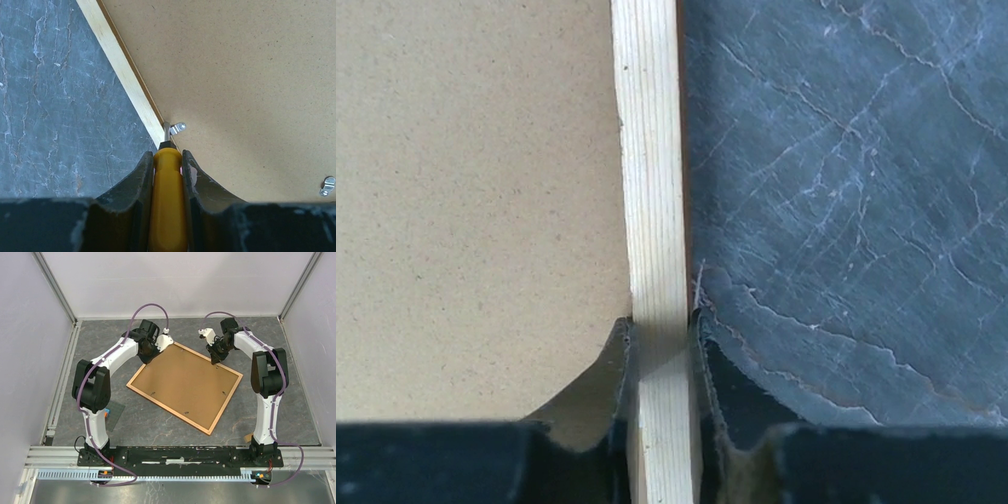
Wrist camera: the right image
What depth would a depth sensor at the camera report for the dark marbled tabletop at <950, 218>? The dark marbled tabletop at <950, 218> appears at a camera distance of 0.14 m.
Along the viewing direction, how far away is the spot at <861, 136>? The camera sees the spot at <861, 136> at a depth of 0.14 m.
Length of the straight line joining the dark marbled tabletop at <950, 218> and the spot at <570, 245>? The spot at <570, 245> lies at a distance from the dark marbled tabletop at <950, 218> of about 0.11 m.
How much distance separates the camera from the spot at <484, 121>? The camera is separated from the spot at <484, 121> by 0.14 m.
The spot at <606, 142> closer than 0.085 m to the lens? Reply YES or NO. NO.
how far away is the spot at <742, 232> from the camera in this shot Looking through the camera, the spot at <742, 232> is about 0.15 m away.
Is the spot at <570, 245> less than 0.11 m out from the lens? Reply YES or NO. NO.
For the log: distance between the spot at <742, 232> and the spot at <848, 112>? The direct distance between the spot at <742, 232> and the spot at <848, 112> works out to 0.04 m.
